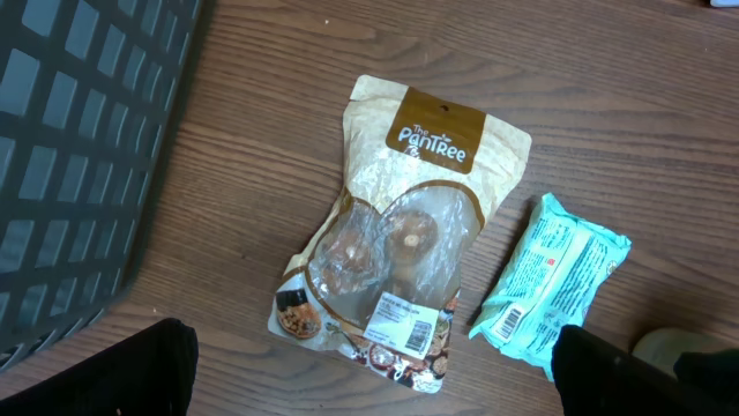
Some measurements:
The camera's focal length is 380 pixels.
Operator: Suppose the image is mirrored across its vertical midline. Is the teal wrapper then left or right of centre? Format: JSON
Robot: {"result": "left"}
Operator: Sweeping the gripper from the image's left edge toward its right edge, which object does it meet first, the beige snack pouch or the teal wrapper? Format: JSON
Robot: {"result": "the beige snack pouch"}
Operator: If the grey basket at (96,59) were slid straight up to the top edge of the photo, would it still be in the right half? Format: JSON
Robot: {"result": "no"}
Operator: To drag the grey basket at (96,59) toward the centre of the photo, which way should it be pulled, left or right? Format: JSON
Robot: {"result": "right"}
